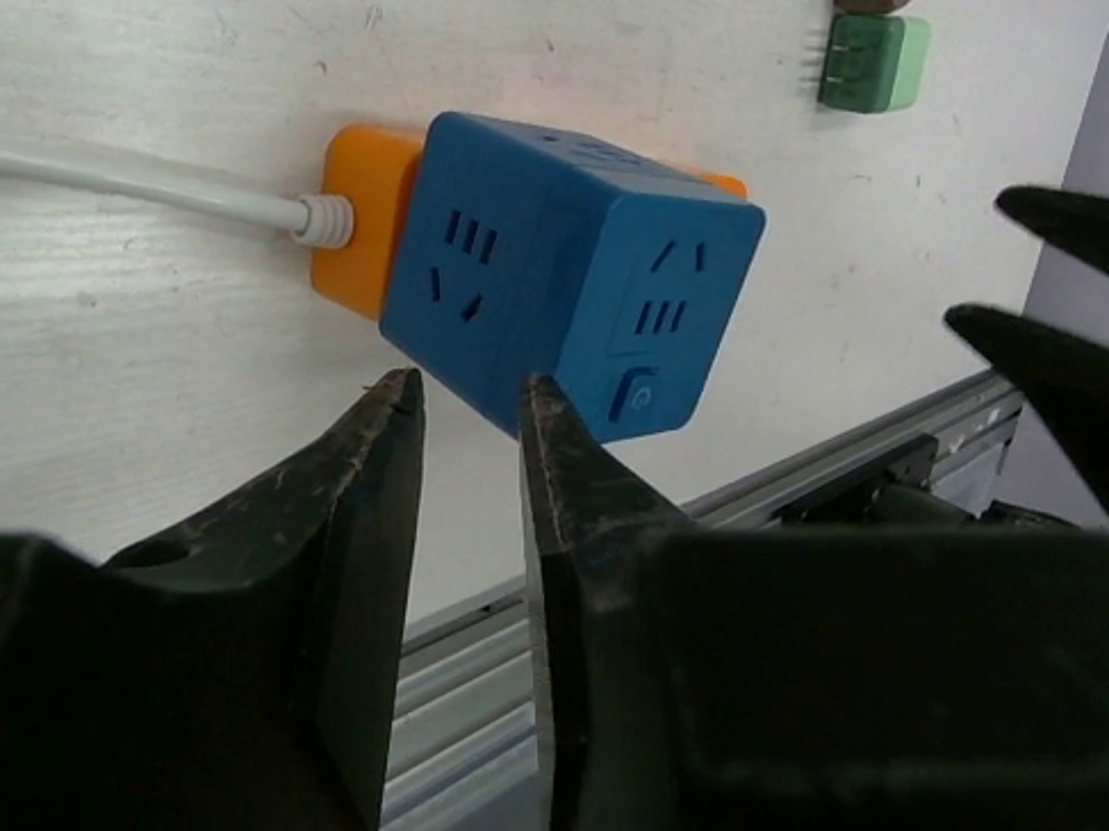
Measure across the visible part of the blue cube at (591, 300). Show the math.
Actual span ≈ 8.0 cm
Edge pixels: (404, 228), (716, 348)
Apparent span = √((716 − 404)² + (348 − 228)²) = 334 px
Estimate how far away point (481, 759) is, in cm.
37.9
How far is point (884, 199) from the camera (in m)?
0.47
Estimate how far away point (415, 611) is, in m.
0.32
